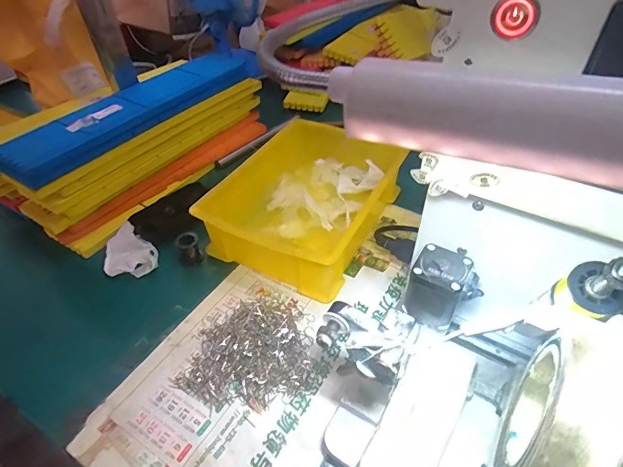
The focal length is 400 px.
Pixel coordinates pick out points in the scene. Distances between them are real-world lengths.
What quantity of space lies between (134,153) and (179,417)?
1.058 feet

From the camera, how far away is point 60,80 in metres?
0.61

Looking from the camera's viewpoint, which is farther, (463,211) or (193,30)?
(193,30)

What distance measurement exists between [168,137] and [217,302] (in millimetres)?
246

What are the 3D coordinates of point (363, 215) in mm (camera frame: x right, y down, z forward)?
(56, -19, 427)

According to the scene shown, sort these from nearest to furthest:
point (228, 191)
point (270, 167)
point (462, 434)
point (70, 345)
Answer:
1. point (462, 434)
2. point (70, 345)
3. point (228, 191)
4. point (270, 167)

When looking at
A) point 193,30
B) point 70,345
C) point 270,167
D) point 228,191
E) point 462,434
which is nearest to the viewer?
point 462,434

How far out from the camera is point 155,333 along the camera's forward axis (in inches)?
15.97

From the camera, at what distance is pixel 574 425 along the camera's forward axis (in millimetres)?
160

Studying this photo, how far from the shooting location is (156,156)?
531 mm

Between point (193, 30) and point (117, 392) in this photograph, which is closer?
point (117, 392)

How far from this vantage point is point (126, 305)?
430 millimetres

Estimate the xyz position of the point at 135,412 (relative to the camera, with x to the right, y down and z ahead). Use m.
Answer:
(-0.154, 0.157, 0.348)

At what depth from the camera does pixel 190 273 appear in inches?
18.30

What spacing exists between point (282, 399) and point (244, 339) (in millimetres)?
69

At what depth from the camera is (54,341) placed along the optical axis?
1.347 ft

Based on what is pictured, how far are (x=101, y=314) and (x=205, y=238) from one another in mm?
144

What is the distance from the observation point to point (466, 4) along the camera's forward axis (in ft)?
0.64

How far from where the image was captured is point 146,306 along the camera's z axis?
1.408 feet

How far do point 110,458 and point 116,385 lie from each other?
0.209ft

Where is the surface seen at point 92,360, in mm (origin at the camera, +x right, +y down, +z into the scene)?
(-214, 124, 387)

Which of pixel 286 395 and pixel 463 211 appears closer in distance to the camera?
pixel 463 211

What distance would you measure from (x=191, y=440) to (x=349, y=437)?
0.13 m
